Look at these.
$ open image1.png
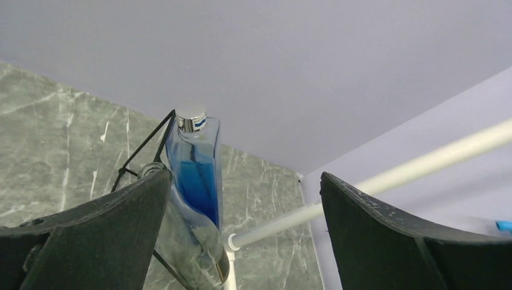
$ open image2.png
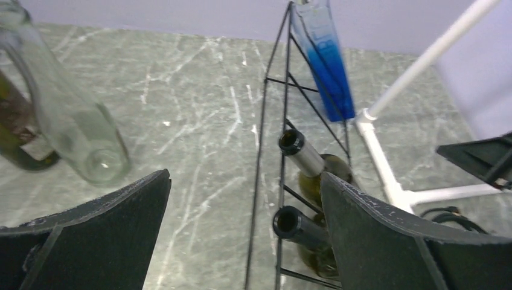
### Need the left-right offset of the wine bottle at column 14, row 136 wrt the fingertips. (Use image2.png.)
Left: 12.4in.

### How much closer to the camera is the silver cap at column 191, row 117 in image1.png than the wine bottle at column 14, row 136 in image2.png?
2.0in.

